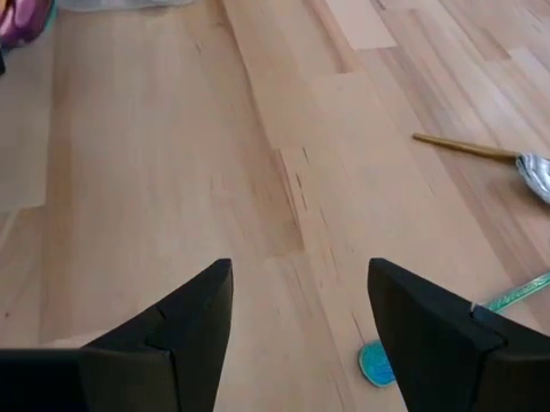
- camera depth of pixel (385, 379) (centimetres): 17.9
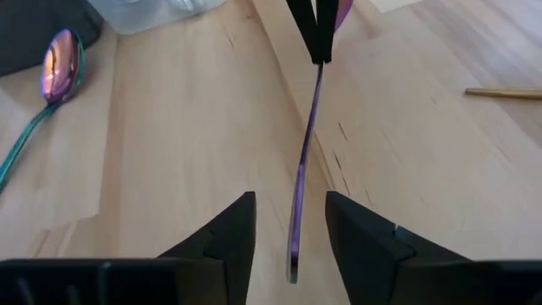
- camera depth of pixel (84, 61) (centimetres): 24.0
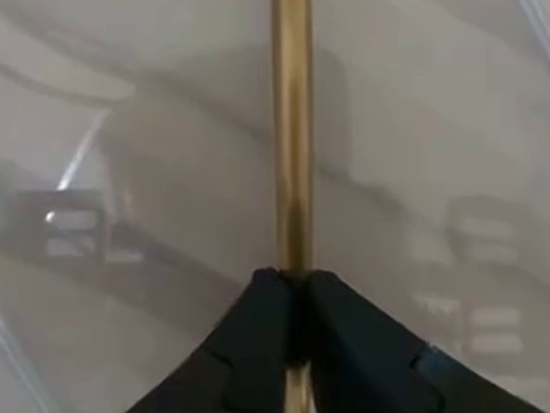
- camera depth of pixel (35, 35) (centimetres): 10.8
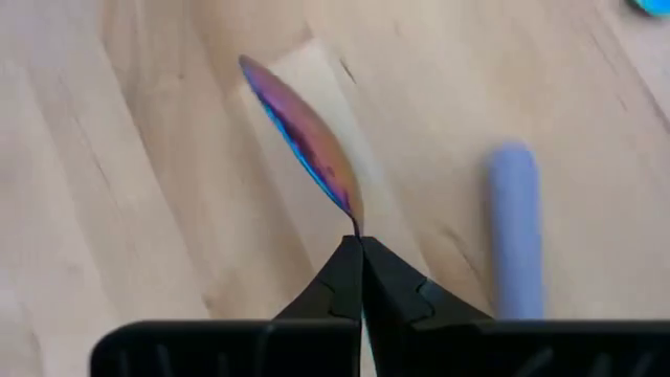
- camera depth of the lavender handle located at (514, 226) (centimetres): 11.9
